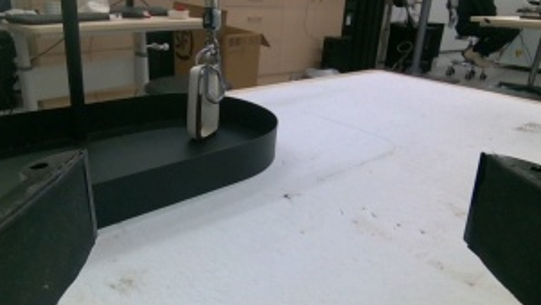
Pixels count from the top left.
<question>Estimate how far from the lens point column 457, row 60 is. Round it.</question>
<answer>459cm</answer>
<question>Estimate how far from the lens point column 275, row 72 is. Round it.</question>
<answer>338cm</answer>
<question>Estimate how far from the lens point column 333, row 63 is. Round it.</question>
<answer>347cm</answer>
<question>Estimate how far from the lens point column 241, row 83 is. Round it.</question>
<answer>245cm</answer>
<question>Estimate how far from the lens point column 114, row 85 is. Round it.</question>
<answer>194cm</answer>
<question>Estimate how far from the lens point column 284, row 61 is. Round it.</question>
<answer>341cm</answer>
